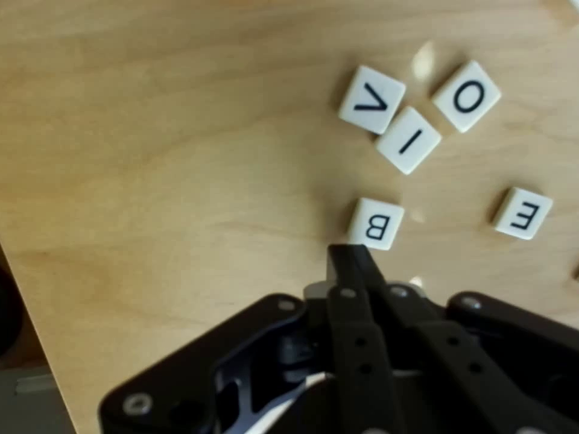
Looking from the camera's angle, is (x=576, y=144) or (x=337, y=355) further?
(x=576, y=144)

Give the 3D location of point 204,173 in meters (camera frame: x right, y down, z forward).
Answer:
(-0.031, -0.016, 0.158)

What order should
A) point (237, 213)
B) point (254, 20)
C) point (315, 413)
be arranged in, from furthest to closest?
1. point (237, 213)
2. point (254, 20)
3. point (315, 413)

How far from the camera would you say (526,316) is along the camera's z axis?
117 millimetres

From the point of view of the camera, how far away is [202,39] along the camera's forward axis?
14.1 centimetres

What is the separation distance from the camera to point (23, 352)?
100.9 centimetres

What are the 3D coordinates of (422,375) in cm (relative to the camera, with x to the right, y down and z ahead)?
(2.9, 3.5, 9.8)

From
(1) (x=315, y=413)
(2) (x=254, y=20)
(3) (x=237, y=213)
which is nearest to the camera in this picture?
(1) (x=315, y=413)

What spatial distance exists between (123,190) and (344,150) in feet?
0.27

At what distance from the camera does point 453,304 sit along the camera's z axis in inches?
4.88

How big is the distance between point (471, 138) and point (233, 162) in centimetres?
9.0

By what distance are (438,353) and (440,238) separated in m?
0.10

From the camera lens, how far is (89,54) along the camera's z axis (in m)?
0.14

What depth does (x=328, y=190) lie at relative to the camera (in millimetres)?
169

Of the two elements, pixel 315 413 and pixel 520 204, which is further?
pixel 520 204

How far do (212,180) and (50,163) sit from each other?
55 mm

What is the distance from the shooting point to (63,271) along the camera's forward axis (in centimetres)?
16.5

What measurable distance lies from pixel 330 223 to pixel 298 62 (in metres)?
0.06

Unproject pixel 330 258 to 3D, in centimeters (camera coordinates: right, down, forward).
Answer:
(1.5, 1.5, 16.0)

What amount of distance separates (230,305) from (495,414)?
4.81 inches

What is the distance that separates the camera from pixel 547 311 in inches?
8.28

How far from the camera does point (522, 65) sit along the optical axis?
162 mm
